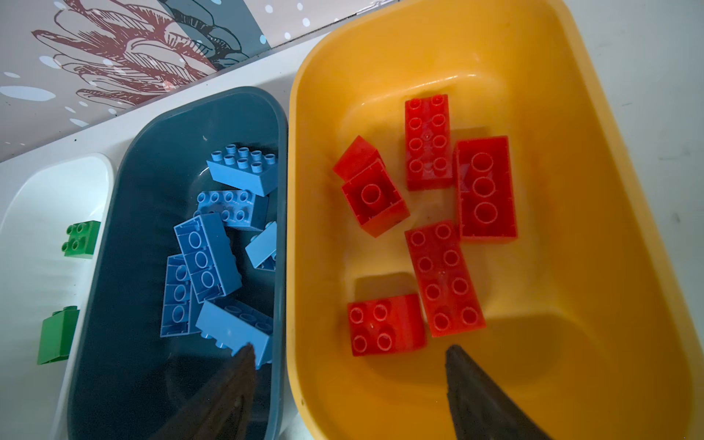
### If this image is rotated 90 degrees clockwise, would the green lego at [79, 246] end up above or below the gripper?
above

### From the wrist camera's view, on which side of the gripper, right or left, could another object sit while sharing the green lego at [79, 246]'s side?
left

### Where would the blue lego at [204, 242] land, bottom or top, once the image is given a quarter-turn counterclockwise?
bottom

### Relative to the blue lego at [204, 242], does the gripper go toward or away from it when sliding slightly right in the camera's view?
away from

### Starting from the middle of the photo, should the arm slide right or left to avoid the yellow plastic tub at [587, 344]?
left

